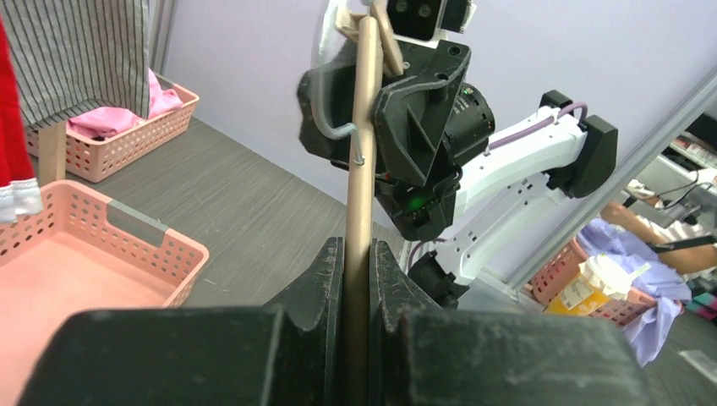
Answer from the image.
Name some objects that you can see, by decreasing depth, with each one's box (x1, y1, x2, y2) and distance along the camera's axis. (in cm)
- pink plastic basket: [531, 239, 656, 326]; 85.6 cm
- lavender cloth: [577, 218, 692, 365]; 78.7 cm
- yellow container: [544, 255, 632, 315]; 71.8 cm
- pink cloth: [68, 70, 183, 138]; 56.7 cm
- pink plastic basket: [26, 85, 199, 183]; 54.8 cm
- pink plastic basket: [0, 181, 209, 404]; 48.2 cm
- striped gray fabric: [0, 0, 149, 129]; 32.3 cm

